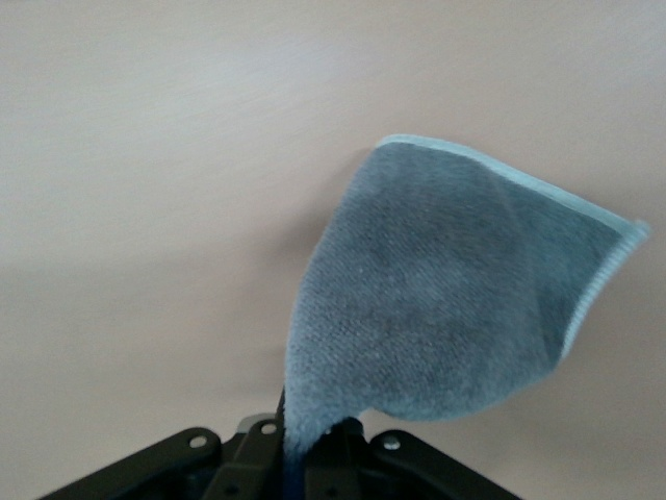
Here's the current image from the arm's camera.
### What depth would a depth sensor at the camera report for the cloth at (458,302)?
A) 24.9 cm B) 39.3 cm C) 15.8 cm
C)

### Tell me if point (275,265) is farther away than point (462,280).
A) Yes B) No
A)

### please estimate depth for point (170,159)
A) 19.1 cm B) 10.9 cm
A)

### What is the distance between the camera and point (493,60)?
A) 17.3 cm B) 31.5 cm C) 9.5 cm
A)

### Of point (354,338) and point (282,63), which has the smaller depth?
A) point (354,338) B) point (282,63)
A)

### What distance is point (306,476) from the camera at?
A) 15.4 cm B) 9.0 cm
B)

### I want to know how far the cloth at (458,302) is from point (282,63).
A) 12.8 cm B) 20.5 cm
A)

